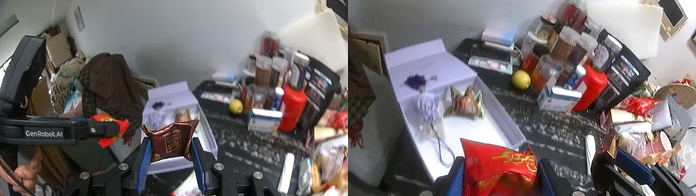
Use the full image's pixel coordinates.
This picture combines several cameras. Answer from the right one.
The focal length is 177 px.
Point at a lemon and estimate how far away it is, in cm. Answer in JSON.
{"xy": [520, 79], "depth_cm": 52.8}
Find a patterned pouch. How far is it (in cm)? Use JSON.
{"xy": [467, 103], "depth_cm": 39.8}
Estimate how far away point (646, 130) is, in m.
0.440
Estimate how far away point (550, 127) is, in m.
0.505
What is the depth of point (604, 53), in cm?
43.4
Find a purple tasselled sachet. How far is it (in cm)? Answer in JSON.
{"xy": [425, 104], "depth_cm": 34.7}
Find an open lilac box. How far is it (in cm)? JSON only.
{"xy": [498, 116], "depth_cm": 44.6}
